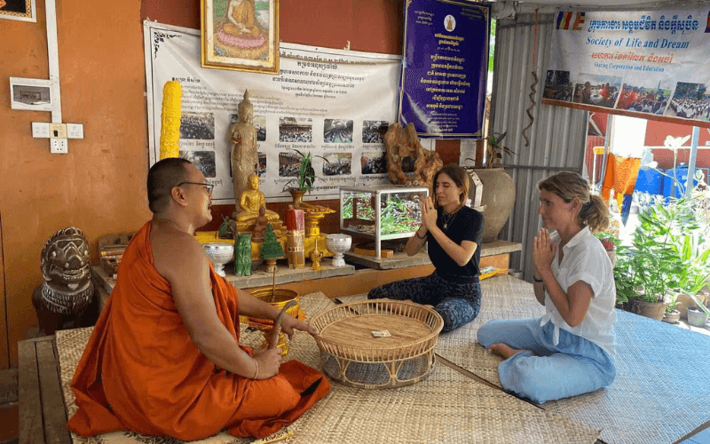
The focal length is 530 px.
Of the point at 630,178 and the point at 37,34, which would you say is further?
the point at 630,178

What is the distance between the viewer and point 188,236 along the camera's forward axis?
2029 mm

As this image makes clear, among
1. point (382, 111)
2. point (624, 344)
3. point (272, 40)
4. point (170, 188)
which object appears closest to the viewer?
point (170, 188)

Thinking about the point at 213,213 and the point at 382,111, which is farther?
the point at 382,111

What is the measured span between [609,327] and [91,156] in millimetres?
3669

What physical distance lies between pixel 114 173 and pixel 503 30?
462 cm

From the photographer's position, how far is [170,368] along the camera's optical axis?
2004 millimetres

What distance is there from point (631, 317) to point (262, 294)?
3051 mm

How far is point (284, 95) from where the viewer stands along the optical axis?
482 cm

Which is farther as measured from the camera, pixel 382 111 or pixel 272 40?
pixel 382 111

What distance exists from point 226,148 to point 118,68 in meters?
1.04

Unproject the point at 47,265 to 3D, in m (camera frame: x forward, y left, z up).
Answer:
(3.39, 1.98, -0.28)

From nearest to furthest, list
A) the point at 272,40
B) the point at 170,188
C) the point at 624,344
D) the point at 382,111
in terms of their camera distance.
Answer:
1. the point at 170,188
2. the point at 624,344
3. the point at 272,40
4. the point at 382,111

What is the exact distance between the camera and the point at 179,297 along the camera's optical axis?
1925 millimetres

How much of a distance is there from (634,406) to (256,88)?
3.68m

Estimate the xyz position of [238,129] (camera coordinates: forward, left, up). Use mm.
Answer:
(4344, 962, 764)

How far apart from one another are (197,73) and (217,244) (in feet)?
4.79

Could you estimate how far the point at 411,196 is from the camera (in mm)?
5117

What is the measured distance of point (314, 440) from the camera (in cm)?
219

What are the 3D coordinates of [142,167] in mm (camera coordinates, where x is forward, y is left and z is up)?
(4176, 1684, 432)

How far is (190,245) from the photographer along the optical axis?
1.99m

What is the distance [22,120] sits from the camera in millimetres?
3672

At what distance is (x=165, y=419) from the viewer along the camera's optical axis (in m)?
2.01
